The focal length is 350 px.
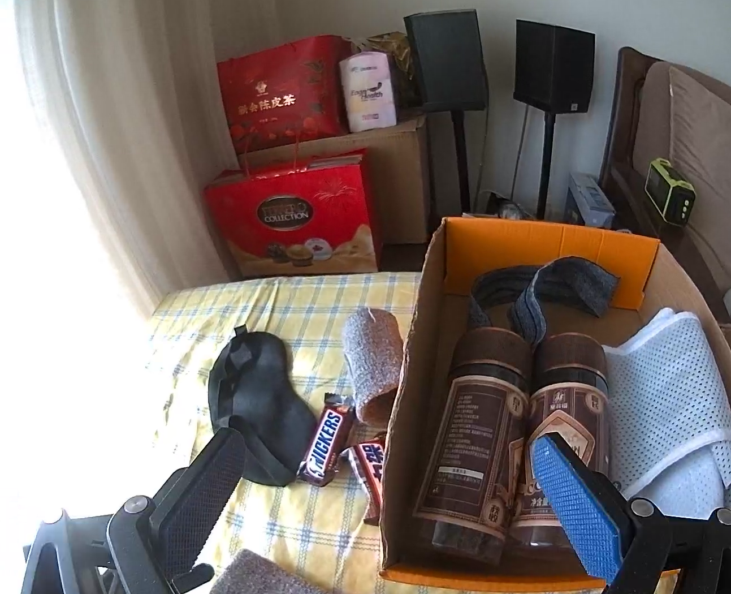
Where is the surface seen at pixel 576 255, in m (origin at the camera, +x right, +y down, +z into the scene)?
(0.207, -0.046, 0.298)

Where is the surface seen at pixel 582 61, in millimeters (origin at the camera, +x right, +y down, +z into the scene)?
(465, -547, 532)

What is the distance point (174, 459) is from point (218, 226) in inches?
20.53

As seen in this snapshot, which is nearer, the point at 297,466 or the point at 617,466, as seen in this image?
the point at 617,466

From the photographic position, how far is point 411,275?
40.2cm

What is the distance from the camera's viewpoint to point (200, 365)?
0.353 metres

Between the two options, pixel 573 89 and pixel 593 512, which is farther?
pixel 573 89

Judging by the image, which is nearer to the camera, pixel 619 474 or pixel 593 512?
pixel 593 512

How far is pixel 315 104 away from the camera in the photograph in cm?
56.7

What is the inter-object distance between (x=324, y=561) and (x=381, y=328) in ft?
0.603

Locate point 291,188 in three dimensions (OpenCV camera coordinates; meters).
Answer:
(-0.134, -0.196, 0.597)

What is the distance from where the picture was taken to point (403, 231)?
0.737 meters

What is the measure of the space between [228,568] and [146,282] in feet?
1.399

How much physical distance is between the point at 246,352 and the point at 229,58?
0.612 metres

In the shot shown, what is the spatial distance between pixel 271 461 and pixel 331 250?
48.6 centimetres

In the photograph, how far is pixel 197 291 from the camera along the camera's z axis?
18.09 inches

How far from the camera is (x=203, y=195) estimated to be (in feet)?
2.018

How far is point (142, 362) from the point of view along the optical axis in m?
0.374

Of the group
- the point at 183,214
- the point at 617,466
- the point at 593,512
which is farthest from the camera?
the point at 183,214

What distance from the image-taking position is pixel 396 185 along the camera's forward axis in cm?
66.4

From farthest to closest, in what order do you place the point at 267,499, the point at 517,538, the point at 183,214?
the point at 183,214 > the point at 267,499 > the point at 517,538

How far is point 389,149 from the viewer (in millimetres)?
612

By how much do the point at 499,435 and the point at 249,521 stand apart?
0.651 feet
